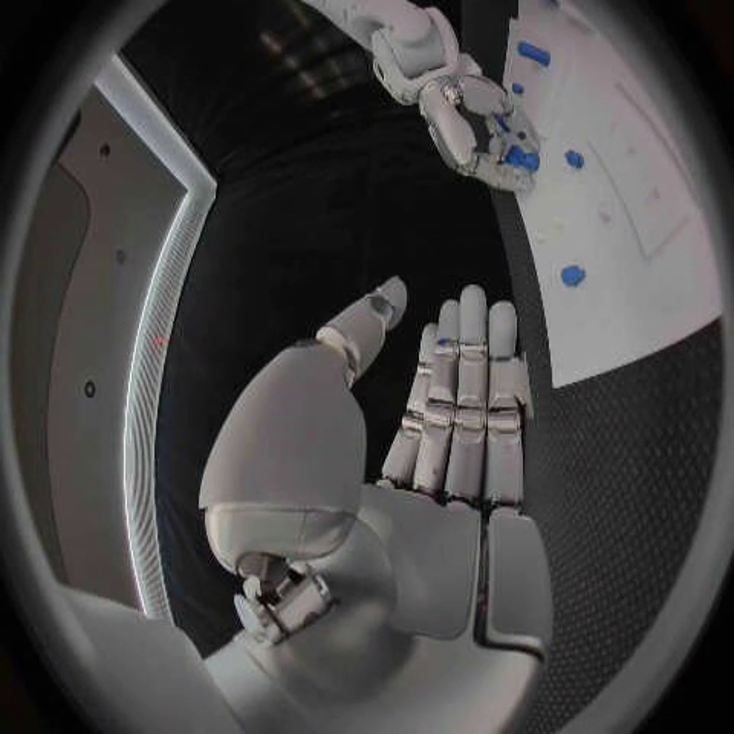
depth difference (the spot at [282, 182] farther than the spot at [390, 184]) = 17.9 centimetres.
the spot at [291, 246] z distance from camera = 87.5 centimetres.
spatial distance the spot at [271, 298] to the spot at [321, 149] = 87.9 centimetres.
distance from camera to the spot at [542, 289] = 22.1 centimetres.
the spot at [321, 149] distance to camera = 101.5 centimetres.
